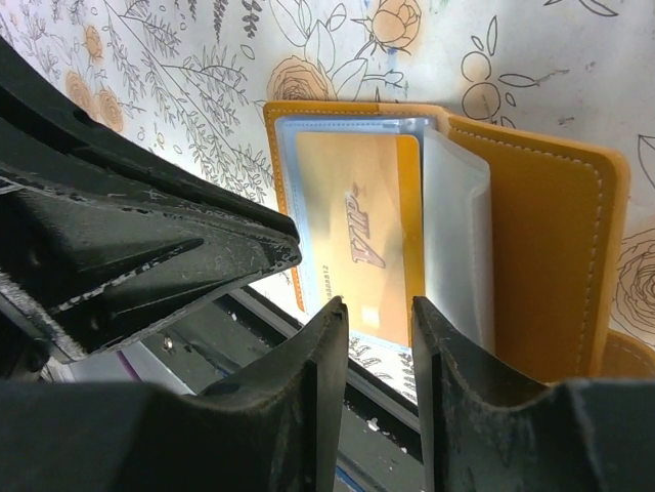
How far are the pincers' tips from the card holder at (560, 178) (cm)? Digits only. 7.1
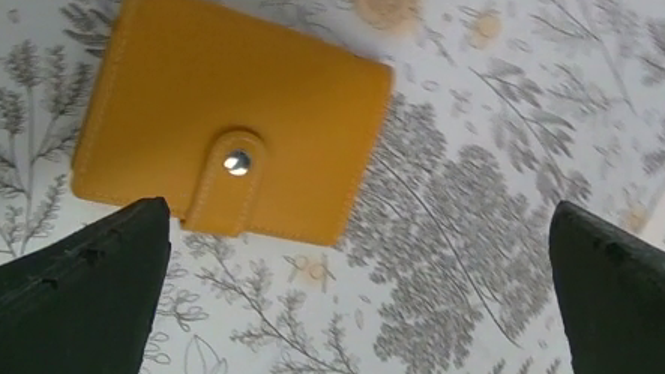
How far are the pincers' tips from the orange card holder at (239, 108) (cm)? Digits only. 9.6
